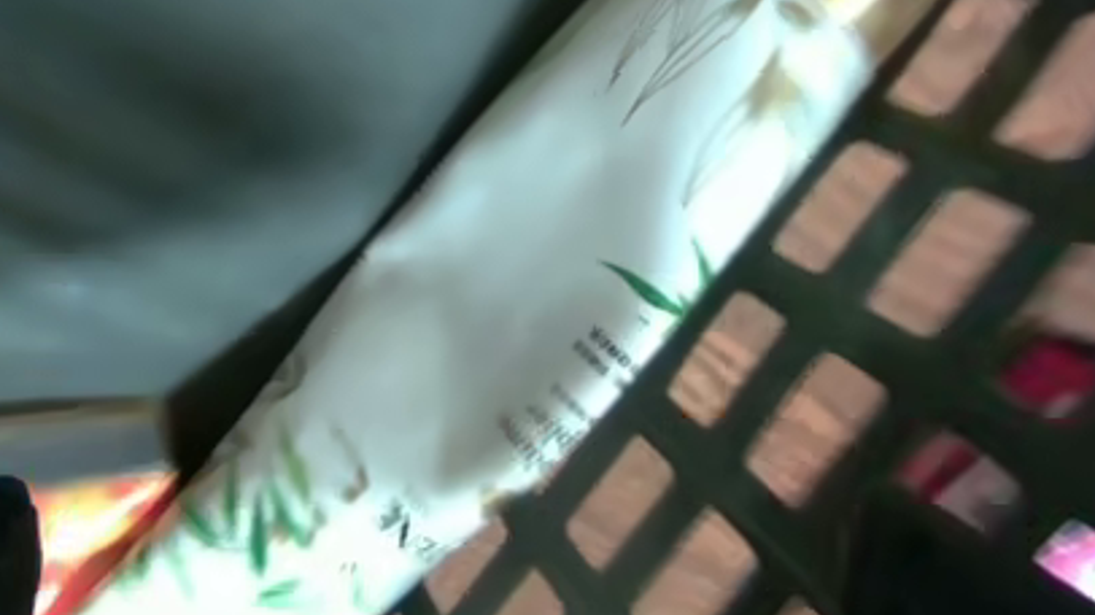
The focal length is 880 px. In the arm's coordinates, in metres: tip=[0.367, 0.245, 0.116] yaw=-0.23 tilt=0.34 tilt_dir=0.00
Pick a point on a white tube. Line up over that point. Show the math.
White tube: at (559, 295)
Spot straight below the gripper: (267, 209)
Gap right in the image ≈ 0.045 m
Gap up in the image ≈ -0.006 m
Image right, in the arm's axes = (cos(yaw), sin(yaw)) = (cos(-0.23), sin(-0.23)) = (0.974, -0.228)
Image up, in the arm's axes = (-sin(yaw), cos(yaw)) = (0.228, 0.974)
Move = gap right · image right + gap up · image up = 0.045 · (0.974, -0.228) + (-0.006) · (0.228, 0.974) = (0.042, -0.016) m
Goal = tip + move = (0.367, 0.245) + (0.042, -0.016) = (0.409, 0.229) m
Length of the move = √(0.042² + (-0.016)²) = 0.045 m
Lined up to begin with (within 0.02 m)? 0.045 ≥ 0.02, so no
